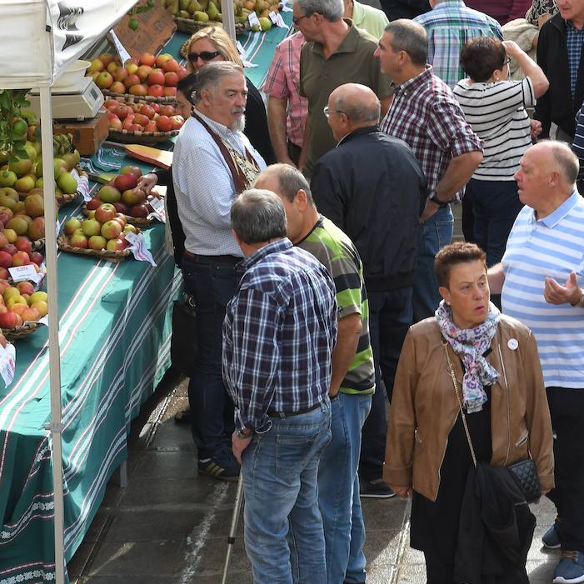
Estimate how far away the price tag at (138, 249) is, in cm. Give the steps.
Edge pixels: (137, 232), (153, 267)
Physical span: about 15.7 cm
Span in pixels = sqrt((153 - 137)^2 + (267 - 232)^2) = 38 px
Focal length: about 3360 px
Distance from the camera = focal length * physical span / span in pixels = 3360 * 15.7 / 38 = 1388.2 cm
